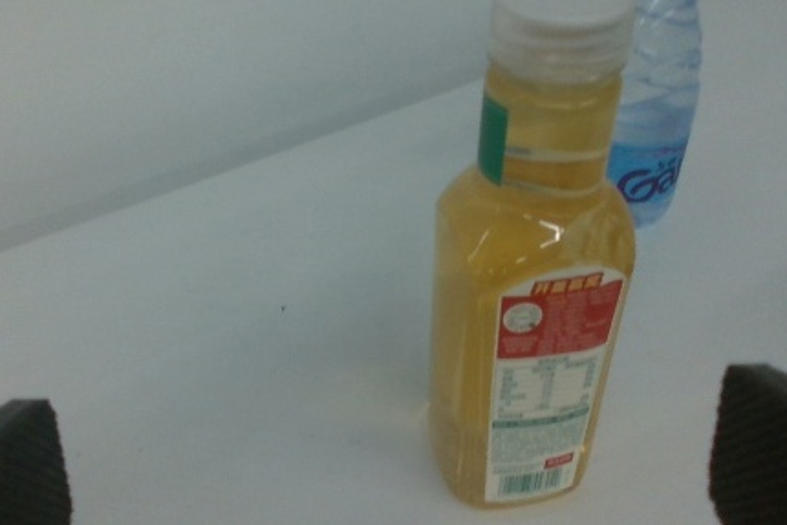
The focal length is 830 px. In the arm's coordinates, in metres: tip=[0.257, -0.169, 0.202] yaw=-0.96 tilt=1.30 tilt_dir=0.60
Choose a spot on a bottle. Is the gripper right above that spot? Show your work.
Bottle: pixel (533, 229)
Spot straight below the gripper: below the image
Gap right in the image ≈ 0.052 m
Gap up in the image ≈ 0.131 m
Image right, in the arm's axes = (cos(yaw), sin(yaw)) = (cos(-0.96), sin(-0.96)) = (0.574, -0.819)
Image up, in the arm's axes = (-sin(yaw), cos(yaw)) = (0.819, 0.574)
Move = gap right × image right + gap up × image up = 0.052 × (0.574, -0.819) + 0.131 × (0.819, 0.574) = (0.137, 0.033) m
New position = tip + move = (0.257, -0.169) + (0.137, 0.033) = (0.394, -0.136) m
Distance to move = √(0.137² + 0.033²) = 0.141 m
Lined up (within 0.02 m)? 0.141 ≥ 0.02, so no
